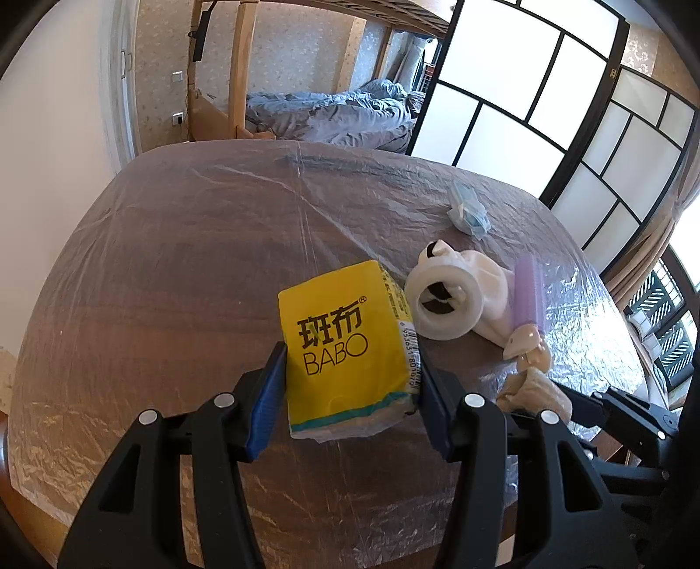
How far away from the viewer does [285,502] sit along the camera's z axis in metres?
0.094

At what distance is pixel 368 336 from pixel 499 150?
1.274 m

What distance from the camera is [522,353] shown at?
0.143 metres

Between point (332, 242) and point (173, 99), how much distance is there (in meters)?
2.471

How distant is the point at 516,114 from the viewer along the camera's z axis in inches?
32.18

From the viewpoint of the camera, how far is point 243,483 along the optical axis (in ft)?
0.314

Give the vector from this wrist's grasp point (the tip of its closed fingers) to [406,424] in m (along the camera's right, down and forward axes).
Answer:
(0.032, 0.042, 0.001)

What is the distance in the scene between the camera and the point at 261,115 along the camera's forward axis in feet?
4.634

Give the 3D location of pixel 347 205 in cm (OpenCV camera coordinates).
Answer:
(-0.2, -7.5, 24.4)

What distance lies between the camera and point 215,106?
3.581ft

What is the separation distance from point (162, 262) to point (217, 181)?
0.112 m

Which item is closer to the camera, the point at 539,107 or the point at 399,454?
the point at 399,454

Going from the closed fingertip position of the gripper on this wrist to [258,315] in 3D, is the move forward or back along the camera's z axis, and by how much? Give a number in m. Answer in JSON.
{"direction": "forward", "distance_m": 0.026}

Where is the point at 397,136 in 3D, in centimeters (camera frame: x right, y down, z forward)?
(29.2, -89.1, 142.0)

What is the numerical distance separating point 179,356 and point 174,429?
0.073 meters

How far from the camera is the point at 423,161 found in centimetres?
36.3

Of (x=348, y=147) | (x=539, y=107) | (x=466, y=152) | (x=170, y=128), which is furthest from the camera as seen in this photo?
(x=170, y=128)

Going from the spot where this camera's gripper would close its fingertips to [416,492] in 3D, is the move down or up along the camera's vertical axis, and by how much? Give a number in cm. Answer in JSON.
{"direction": "down", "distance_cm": 7.5}

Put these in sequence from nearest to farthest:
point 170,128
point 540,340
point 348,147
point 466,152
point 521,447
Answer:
point 521,447, point 540,340, point 348,147, point 466,152, point 170,128

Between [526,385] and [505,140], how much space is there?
1.239 meters

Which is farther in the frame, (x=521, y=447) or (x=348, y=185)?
(x=348, y=185)

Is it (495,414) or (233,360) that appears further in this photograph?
(233,360)

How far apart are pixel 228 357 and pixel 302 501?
0.087 meters

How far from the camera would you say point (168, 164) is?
0.797 feet

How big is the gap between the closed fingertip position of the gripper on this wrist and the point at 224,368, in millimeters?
69

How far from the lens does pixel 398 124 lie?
1.663m

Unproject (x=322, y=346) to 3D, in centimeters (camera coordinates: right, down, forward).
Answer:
(-1.1, 2.5, 10.9)
